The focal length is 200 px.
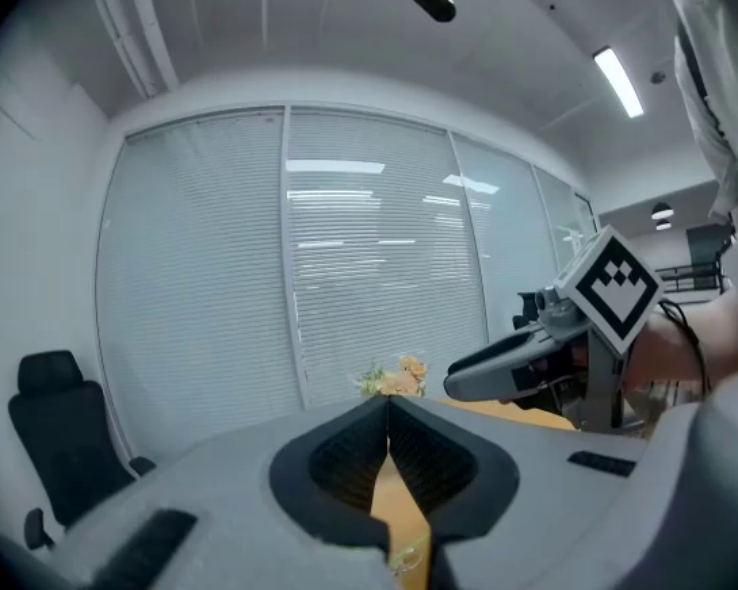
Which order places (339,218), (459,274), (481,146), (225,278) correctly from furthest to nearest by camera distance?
(481,146) > (459,274) > (339,218) > (225,278)

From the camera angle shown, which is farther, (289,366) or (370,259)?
(370,259)

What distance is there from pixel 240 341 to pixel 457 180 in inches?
59.76

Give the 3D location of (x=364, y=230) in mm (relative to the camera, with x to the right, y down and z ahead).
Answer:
(-22, -316, 979)

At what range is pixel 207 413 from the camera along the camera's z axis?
2.390 ft

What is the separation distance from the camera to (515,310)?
122.7cm

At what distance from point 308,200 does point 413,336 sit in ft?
2.777

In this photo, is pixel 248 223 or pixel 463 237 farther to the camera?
pixel 463 237

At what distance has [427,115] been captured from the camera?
1146 mm

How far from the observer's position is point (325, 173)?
94.4 centimetres

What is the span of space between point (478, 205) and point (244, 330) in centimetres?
152.9

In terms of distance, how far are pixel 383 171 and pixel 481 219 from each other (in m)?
0.704

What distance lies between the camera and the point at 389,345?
38.38 inches

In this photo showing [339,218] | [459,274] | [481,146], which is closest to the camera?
[339,218]

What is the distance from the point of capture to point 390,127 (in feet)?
3.500

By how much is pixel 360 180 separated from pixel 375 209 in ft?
0.581

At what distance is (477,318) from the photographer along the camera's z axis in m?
1.130

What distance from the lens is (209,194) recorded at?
788mm

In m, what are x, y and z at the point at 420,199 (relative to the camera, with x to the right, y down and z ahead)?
(0.286, -0.545, 1.076)

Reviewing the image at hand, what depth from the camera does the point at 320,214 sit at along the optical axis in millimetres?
927

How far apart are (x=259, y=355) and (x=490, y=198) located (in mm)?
1701

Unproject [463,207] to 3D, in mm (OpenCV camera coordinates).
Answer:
(595, -560, 1160)

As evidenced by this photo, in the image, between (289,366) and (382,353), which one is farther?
(382,353)
